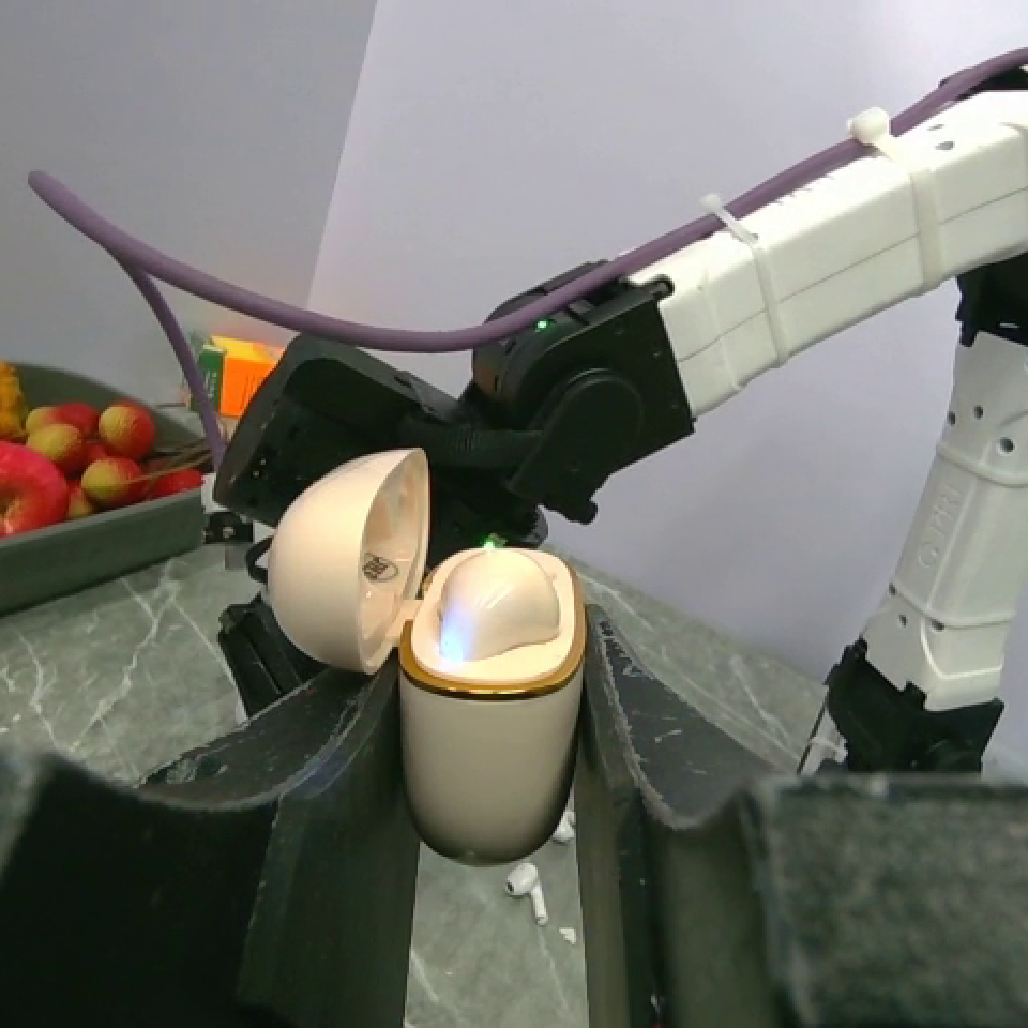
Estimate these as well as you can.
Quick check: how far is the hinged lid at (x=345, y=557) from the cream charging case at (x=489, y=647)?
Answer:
The segment joining the hinged lid at (x=345, y=557) and the cream charging case at (x=489, y=647) has a length of 1.9 cm.
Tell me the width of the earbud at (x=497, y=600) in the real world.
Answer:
For the earbud at (x=497, y=600), the width is 1.4 cm.
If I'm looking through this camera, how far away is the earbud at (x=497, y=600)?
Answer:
Along the camera's viewing axis, the earbud at (x=497, y=600) is 10.0 cm out.
